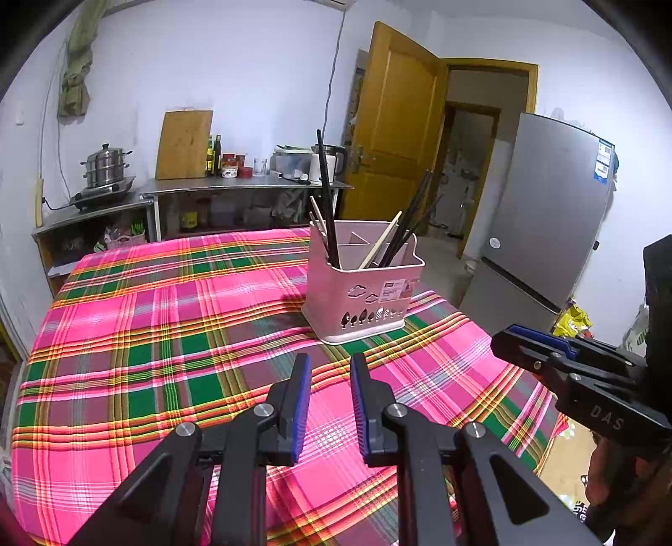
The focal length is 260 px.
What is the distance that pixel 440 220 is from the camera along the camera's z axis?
11.818 ft

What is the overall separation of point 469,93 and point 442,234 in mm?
2176

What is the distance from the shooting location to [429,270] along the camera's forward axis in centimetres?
245.7

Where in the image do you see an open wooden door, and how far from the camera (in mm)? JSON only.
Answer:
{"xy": [390, 134], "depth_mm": 1497}

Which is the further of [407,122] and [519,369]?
[407,122]

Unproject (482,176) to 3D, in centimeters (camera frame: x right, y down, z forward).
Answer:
(176.1, -139.0, 244.8)

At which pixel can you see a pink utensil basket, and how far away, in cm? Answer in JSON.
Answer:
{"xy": [360, 294], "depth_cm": 32.2}

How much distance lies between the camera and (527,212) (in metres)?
0.848

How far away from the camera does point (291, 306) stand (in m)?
0.398

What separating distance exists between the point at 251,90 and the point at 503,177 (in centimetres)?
263.2

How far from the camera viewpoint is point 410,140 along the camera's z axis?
1609 mm

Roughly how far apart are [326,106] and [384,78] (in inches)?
18.85

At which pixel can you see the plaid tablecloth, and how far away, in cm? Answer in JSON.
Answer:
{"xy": [168, 344], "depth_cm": 28.3}

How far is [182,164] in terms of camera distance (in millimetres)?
1207

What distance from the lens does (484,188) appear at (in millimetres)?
2479

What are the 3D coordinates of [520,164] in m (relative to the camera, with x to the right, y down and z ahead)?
(0.830, -0.575, 0.813)

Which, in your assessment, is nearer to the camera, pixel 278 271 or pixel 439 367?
pixel 439 367

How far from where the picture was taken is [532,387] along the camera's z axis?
307mm

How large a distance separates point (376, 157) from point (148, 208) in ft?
4.594

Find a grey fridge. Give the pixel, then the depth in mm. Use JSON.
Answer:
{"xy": [546, 218], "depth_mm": 772}

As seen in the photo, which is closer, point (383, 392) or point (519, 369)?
point (383, 392)
